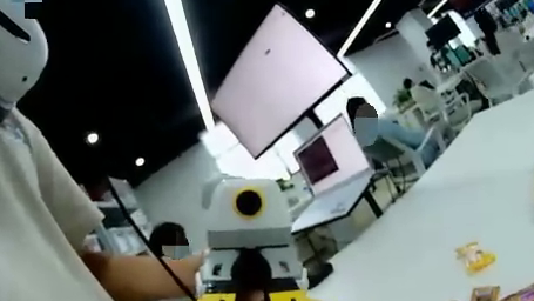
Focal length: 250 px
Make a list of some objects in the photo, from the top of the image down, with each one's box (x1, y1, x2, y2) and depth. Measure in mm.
- large white display screen: [211, 6, 350, 158]; 811 mm
- black computer monitor: [426, 15, 460, 49]; 2285 mm
- white chair: [411, 86, 482, 134]; 2048 mm
- silver laptop: [293, 115, 373, 232]; 945 mm

